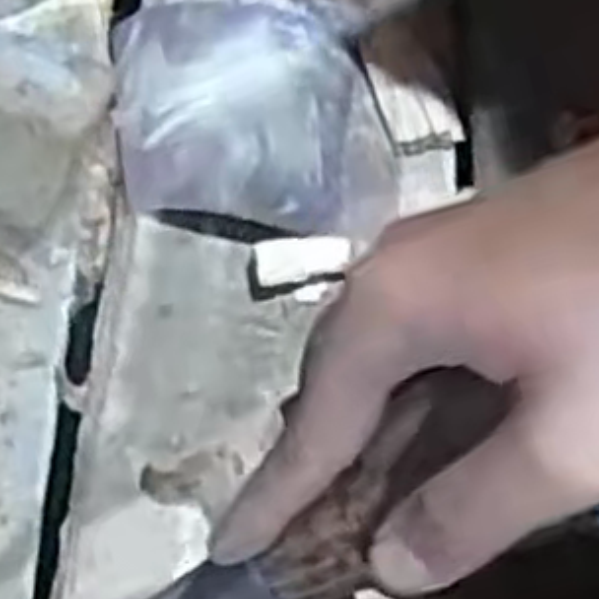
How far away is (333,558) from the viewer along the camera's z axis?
0.361 meters

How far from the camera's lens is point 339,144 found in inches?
22.48

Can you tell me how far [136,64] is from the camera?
0.595m

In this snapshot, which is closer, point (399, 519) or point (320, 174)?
point (399, 519)

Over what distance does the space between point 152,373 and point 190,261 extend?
5.0 centimetres

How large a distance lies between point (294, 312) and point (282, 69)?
105 mm

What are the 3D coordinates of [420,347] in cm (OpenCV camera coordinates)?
(2.9, 1.1, 33.1)

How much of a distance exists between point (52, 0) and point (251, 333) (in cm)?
17.2

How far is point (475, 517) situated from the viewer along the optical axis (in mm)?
322

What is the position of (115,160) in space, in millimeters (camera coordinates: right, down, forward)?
(-79, -60, 586)

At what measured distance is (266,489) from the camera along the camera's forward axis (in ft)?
1.167

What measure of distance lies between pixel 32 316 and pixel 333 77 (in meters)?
0.164

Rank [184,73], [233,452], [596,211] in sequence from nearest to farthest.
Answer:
[596,211], [233,452], [184,73]

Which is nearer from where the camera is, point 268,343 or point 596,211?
point 596,211

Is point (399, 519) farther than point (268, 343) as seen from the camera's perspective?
No

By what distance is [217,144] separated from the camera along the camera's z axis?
0.554m

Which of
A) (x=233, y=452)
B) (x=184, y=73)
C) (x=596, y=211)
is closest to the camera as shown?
(x=596, y=211)

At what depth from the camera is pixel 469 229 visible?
0.329 metres

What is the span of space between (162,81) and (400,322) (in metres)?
0.284

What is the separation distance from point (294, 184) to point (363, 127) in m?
0.050

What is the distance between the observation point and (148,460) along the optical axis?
51.7 cm

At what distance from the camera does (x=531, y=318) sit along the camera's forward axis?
0.312m

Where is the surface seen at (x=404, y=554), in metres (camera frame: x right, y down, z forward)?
(0.025, 0.062, 0.340)
